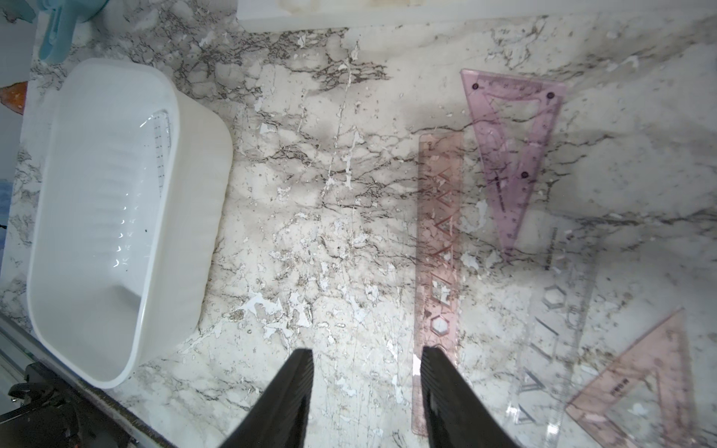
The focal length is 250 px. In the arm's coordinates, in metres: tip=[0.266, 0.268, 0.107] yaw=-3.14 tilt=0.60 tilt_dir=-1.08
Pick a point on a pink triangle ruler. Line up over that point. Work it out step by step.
Pink triangle ruler: at (511, 176)
Where the gripper would land: (402, 301)
Gap right in the image ≈ 0.074 m
Gap up in the image ≈ 0.086 m
Image right, in the arm's axes = (cos(yaw), sin(yaw)) = (cos(-3.14), sin(-3.14)) = (-1.000, -0.002)
Image up, in the arm's axes = (-sin(yaw), cos(yaw)) = (0.002, -1.000)
Move = gap right × image right + gap up × image up = 0.074 × (-1.000, -0.002) + 0.086 × (0.002, -1.000) = (-0.074, -0.086) m
New position = tip + move = (0.266, 0.268) + (-0.074, -0.086) = (0.192, 0.182) m
Length of the move = √((-0.074)² + (-0.086)²) = 0.113 m
Lined up before moving (within 0.02 m)? 0.113 ≥ 0.02, so no
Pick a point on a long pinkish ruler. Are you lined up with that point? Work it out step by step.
Long pinkish ruler: at (439, 146)
Where the gripper would land: (402, 301)
Gap right in the image ≈ 0.027 m
Gap up in the image ≈ 0.109 m
Image right, in the arm's axes = (cos(yaw), sin(yaw)) = (cos(-3.14), sin(-3.14)) = (-1.000, -0.002)
Image up, in the arm's axes = (-sin(yaw), cos(yaw)) = (0.002, -1.000)
Move = gap right × image right + gap up × image up = 0.027 × (-1.000, -0.002) + 0.109 × (0.002, -1.000) = (-0.027, -0.109) m
New position = tip + move = (0.266, 0.268) + (-0.027, -0.109) = (0.239, 0.159) m
Length of the move = √((-0.027)² + (-0.109)²) = 0.112 m
Lined up (within 0.02 m)? 0.112 ≥ 0.02, so no
